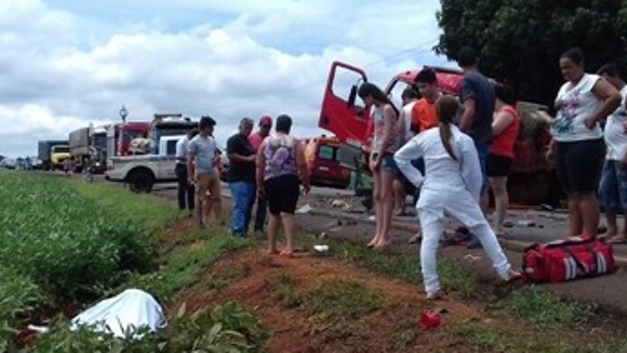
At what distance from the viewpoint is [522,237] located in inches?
442

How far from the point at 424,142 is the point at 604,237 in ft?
11.4

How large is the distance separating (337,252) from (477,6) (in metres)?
18.5

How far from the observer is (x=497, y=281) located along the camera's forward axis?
7.93 meters

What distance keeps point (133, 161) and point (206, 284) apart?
2324cm

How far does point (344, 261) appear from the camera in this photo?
31.2 feet

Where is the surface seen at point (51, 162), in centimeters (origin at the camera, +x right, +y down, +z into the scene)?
(-1751, -92, 7141)

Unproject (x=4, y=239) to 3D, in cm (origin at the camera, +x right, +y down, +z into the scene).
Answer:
(-363, 74, 1249)

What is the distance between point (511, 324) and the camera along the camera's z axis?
6220mm

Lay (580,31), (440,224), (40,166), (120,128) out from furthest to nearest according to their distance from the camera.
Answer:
(40,166), (120,128), (580,31), (440,224)

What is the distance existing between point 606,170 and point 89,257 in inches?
212

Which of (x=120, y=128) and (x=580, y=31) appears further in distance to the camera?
(x=120, y=128)

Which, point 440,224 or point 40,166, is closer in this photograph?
point 440,224

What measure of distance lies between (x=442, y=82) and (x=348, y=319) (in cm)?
1077

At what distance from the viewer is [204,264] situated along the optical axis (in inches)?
433

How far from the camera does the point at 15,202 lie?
2200cm

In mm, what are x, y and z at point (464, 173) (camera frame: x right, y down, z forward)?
(1056, -18, 7629)

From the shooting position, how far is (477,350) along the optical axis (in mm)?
5409

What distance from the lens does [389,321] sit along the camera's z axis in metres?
6.39

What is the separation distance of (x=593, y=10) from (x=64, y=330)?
69.0ft

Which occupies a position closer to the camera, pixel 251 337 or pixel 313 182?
pixel 251 337

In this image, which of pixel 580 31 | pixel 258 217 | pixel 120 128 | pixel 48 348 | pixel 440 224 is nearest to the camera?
pixel 48 348

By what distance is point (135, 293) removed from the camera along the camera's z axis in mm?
7495
